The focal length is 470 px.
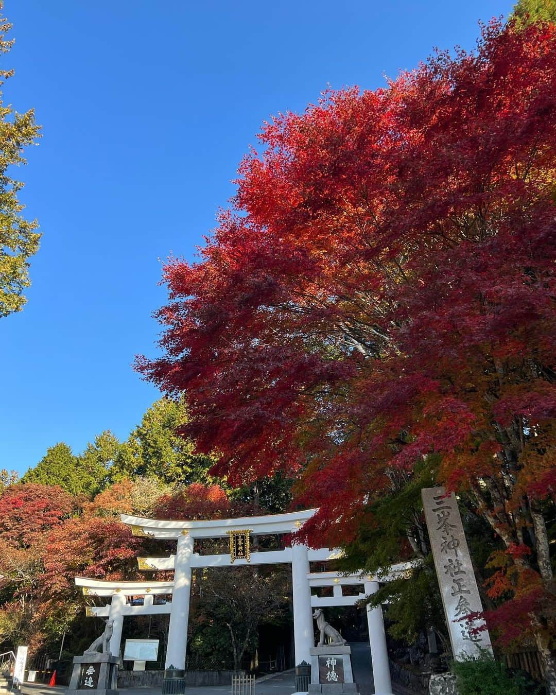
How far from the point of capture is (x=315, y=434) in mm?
8961

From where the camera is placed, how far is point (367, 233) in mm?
8133

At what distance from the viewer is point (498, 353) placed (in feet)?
18.7

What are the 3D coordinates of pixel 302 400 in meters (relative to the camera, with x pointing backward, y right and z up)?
(-8.36, 0.44, -0.94)

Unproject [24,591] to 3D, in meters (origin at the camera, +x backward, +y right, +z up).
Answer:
(-23.88, -12.72, -12.28)

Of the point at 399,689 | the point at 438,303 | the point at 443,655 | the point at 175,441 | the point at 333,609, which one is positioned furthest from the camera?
the point at 175,441

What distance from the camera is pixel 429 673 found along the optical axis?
13758 millimetres

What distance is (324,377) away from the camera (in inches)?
273

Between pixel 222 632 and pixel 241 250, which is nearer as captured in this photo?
pixel 241 250

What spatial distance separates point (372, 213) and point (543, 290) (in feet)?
11.0

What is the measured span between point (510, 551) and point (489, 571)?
4.49 m

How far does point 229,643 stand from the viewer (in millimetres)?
22828

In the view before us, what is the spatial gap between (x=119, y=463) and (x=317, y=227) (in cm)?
3072

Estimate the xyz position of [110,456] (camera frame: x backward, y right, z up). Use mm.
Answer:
(-39312, -13833, -9059)

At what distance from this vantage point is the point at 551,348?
5.34m

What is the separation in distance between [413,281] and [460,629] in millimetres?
5175

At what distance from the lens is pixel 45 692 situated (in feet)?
57.7

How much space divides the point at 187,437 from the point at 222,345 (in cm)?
180

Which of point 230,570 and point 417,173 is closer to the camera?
point 417,173

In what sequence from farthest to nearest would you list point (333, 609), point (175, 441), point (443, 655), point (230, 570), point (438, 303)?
point (175, 441) → point (333, 609) → point (230, 570) → point (443, 655) → point (438, 303)

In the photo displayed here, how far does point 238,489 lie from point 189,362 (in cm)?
2309

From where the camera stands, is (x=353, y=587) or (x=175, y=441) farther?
(x=175, y=441)

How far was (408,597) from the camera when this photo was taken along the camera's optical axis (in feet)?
31.7
